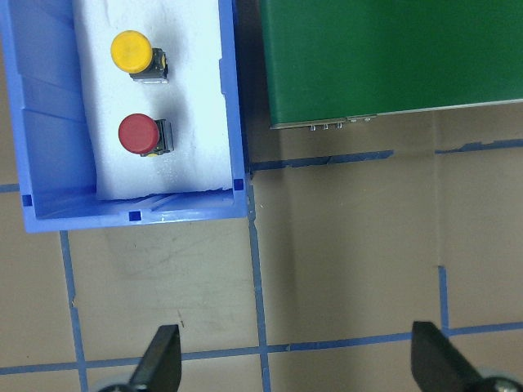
With a dark bar growing down from the image's top, would the red button @ [139, 135] stay uncovered longer than the foam?
Answer: Yes.
Rotate the picture 90 degrees clockwise: which edge, bottom or top, is the foam now closer to?
Answer: Top.
With pixel x growing to the right, is the gripper's x-coordinate smaller or larger than the foam's in the camera image?
Answer: Larger.
